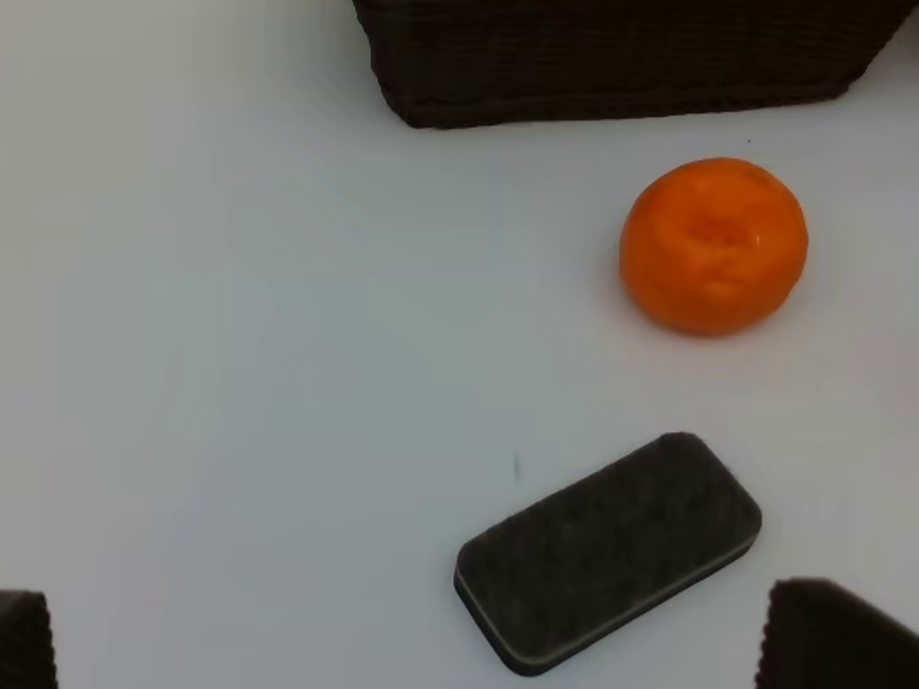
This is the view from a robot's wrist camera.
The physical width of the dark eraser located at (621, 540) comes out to 5.2 centimeters.
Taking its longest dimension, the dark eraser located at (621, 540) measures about 11.2 centimeters.
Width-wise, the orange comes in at 7.2 centimeters.
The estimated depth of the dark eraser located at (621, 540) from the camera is 38.1 centimeters.
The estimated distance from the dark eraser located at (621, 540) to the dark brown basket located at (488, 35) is 22.9 centimeters.
